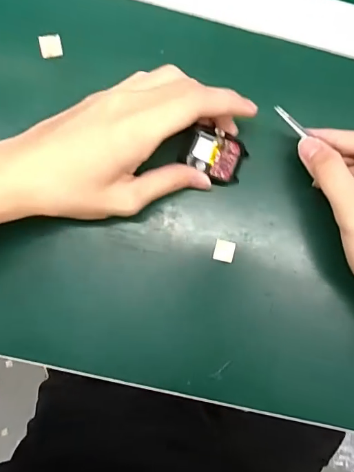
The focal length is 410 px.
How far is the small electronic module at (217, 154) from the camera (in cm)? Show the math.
Edge pixels: (194, 129), (247, 155)
Actual size ~ 4.6 cm
Size in the image = sqrt((247 - 194)**2 + (155 - 129)**2) = 59 px
Distance from the camera = focal length * actual size / size in the image = 410 * 4.6 / 59 = 32.0 cm
